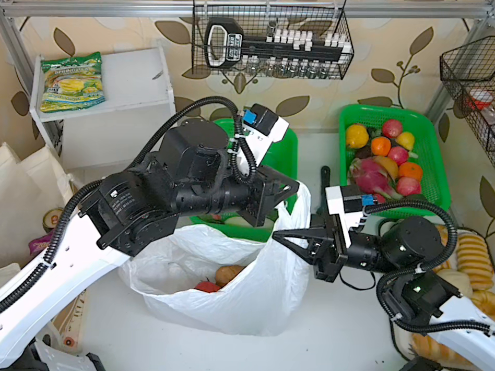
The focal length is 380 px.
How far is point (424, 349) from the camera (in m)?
0.787
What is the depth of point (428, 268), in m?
0.501
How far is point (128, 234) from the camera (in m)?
0.393
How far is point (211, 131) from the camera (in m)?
0.421
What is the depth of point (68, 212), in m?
0.410
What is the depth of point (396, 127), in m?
1.133
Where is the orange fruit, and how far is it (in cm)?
(380, 145), 110.6 cm
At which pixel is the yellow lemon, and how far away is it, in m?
(357, 135), 1.096 m
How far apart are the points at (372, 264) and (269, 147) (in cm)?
25.6
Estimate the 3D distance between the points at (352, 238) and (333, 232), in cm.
3.3
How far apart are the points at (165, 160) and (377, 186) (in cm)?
75.6
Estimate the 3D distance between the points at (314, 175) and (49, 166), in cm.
70.5
